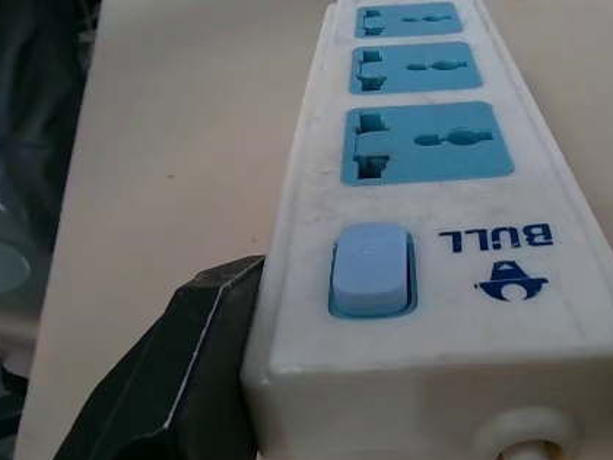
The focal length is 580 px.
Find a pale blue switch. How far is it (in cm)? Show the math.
Pixel: (371, 273)
Opposite edges: (333, 270), (409, 270)
Apparent size = 409 - 333 = 76 px
Physical size ≈ 1.1 cm
Distance = focal length · physical size / apparent size = 580 · 1.1 / 76 = 8.4 cm
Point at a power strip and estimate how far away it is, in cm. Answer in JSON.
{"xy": [448, 320], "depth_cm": 7.6}
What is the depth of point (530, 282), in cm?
8.1
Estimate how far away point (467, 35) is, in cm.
16.6
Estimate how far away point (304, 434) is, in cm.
7.6
